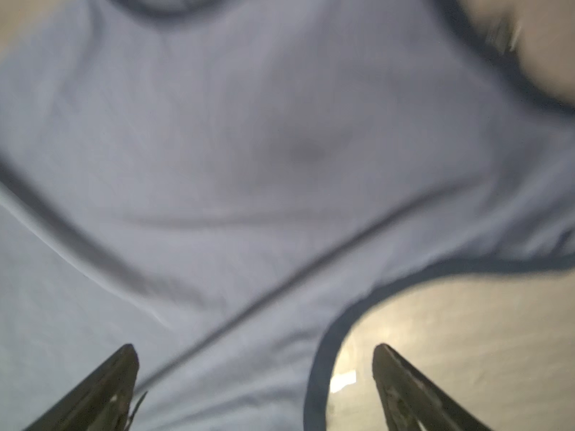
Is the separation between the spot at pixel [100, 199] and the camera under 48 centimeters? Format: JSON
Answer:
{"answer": true}
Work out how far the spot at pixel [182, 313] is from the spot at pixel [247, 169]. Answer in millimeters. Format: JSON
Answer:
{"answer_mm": 141}
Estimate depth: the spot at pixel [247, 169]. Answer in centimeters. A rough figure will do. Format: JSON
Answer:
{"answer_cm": 21}
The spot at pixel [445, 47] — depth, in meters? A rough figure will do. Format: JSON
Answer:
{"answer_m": 0.19}
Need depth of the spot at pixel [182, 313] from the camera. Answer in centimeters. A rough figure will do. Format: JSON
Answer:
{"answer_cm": 22}
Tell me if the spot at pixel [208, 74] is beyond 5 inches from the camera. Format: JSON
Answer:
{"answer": true}
